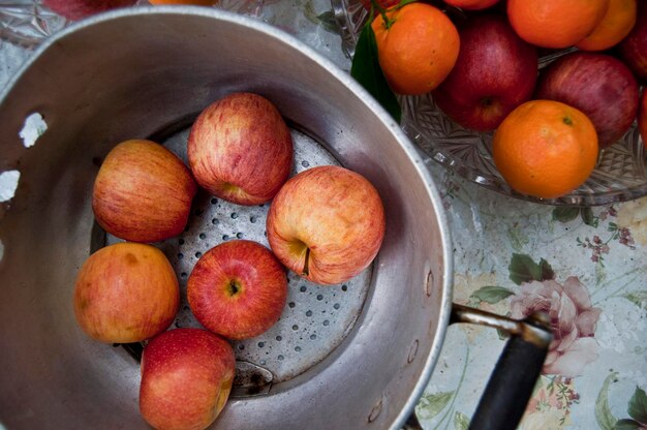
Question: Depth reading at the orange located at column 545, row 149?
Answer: 55 cm

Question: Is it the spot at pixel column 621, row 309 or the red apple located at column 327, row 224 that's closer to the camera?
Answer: the red apple located at column 327, row 224

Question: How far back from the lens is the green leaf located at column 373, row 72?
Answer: 56 cm

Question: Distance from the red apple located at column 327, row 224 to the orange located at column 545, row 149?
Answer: 14 cm

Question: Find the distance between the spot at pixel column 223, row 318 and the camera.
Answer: 59 cm

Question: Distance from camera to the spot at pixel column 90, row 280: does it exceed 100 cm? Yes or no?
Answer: no

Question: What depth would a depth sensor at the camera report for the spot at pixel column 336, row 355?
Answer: 64 cm

